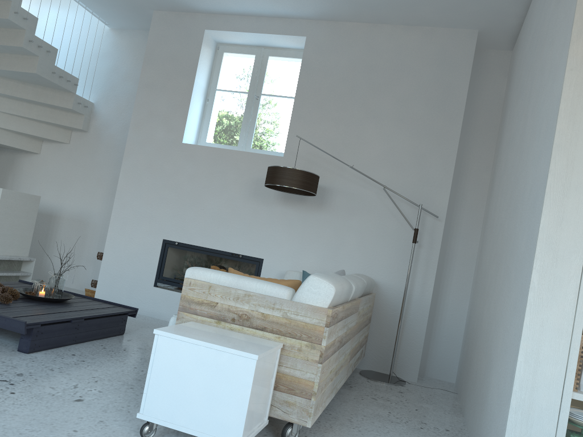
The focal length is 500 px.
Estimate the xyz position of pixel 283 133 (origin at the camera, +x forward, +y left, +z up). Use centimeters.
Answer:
(533, 8, 97)

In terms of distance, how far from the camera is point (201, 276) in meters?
2.67

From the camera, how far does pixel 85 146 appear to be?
6.21 meters

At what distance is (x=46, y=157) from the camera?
250 inches

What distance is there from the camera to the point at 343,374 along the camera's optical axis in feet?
10.8

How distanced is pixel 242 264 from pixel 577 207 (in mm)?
3357

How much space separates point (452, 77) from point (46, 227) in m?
4.99

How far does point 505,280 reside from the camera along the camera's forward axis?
9.29ft

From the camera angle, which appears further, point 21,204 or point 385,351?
point 21,204

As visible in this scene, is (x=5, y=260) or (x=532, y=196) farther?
(x=5, y=260)

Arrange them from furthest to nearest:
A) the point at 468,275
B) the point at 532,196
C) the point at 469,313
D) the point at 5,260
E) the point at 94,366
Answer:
the point at 5,260, the point at 468,275, the point at 469,313, the point at 94,366, the point at 532,196

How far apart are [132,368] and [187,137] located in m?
2.78

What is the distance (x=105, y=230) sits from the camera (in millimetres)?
6019

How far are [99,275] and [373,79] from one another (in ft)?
11.3

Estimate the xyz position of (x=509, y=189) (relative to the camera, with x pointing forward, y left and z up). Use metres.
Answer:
(3.31, -1.43, 0.23)

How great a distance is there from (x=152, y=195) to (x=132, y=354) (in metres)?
2.12

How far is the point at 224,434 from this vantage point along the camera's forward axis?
2.12 m

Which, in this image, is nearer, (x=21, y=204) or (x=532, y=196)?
(x=532, y=196)

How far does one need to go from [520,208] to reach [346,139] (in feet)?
7.60

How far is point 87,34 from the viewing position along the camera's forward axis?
19.3 feet

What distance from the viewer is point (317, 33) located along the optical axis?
5.00 m

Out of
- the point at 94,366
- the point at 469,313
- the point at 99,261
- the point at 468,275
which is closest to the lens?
the point at 94,366

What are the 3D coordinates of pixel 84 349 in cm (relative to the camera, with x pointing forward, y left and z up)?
(350, 144, -87)
